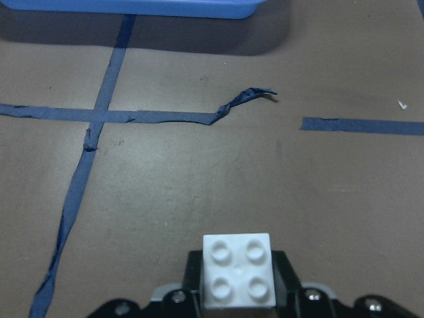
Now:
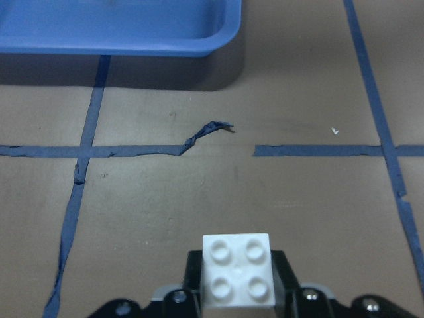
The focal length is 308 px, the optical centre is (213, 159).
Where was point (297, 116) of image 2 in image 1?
[355, 86]
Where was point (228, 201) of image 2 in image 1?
[269, 180]
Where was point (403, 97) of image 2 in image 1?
out of view
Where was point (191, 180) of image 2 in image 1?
[224, 153]
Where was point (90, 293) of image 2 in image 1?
[92, 282]
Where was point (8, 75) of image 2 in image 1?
[21, 32]
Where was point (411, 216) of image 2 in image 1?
out of view
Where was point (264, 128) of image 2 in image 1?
[314, 99]
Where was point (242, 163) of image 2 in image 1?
[286, 137]
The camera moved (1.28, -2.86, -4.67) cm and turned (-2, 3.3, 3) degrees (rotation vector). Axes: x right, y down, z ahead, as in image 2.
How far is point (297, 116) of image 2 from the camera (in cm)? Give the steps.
Match in image 1: (355, 86)
Lens distortion: small
Without the rotation = (355, 86) rotated by (2, -3.3, -3) degrees = (331, 70)
Parallax in y = 70 - 116 = -46 px
Pixels from centre = 70 - 159 = -89 px
Depth = (focal length * move down - pixels from centre * move ahead) / parallax = (308 * (-2.86) - (-89) * (-4.67)) / (-46) = (-880.88 - 415.63) / (-46) = -1296.51 / (-46) = 28.2 cm
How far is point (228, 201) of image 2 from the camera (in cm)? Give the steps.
Match in image 1: (269, 180)
Lens distortion: small
Without the rotation = (269, 180) rotated by (2, -3.3, -3) degrees = (252, 167)
Parallax in y = 167 - 201 = -34 px
Pixels from centre = 167 - 159 = 8 px
Depth = (focal length * move down - pixels from centre * move ahead) / parallax = (308 * (-2.86) - 8 * (-4.67)) / (-34) = (-880.88 - (-37.36)) / (-34) = -843.52 / (-34) = 24.8 cm
